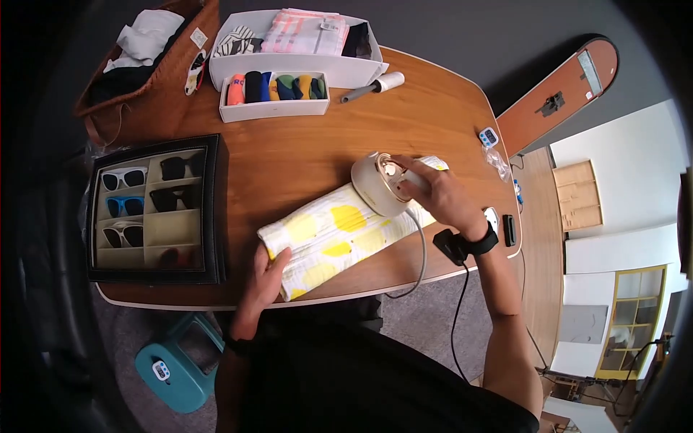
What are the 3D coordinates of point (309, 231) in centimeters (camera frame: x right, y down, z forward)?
(-8.2, 1.3, 37.7)

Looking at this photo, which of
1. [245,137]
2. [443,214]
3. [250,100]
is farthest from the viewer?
[245,137]

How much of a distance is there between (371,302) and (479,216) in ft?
1.205

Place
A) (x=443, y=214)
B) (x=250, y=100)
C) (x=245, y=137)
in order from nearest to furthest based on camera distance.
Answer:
(x=443, y=214), (x=250, y=100), (x=245, y=137)

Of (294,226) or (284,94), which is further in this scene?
(284,94)

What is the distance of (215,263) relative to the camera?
0.920 ft

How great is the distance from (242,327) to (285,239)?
160mm

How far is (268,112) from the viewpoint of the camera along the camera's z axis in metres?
0.392

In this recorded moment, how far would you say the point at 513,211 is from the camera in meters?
0.675

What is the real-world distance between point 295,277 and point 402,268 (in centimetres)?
23.6

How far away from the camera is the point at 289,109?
40.5cm

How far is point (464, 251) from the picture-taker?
1.049ft

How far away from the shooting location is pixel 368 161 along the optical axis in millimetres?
380

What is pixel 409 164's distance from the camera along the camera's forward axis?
33.0cm

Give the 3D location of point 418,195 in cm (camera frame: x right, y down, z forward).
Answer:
(9.5, -4.4, 33.5)

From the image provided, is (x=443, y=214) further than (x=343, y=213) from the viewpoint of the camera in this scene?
No

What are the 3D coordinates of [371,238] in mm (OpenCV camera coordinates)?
(28, 29, 428)

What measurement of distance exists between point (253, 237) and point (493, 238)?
1.341 feet

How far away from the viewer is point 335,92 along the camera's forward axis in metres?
0.486

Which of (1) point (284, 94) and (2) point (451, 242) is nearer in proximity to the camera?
(2) point (451, 242)

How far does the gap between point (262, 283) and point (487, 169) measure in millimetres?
729

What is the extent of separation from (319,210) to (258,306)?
192mm

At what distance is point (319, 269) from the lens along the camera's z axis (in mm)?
382
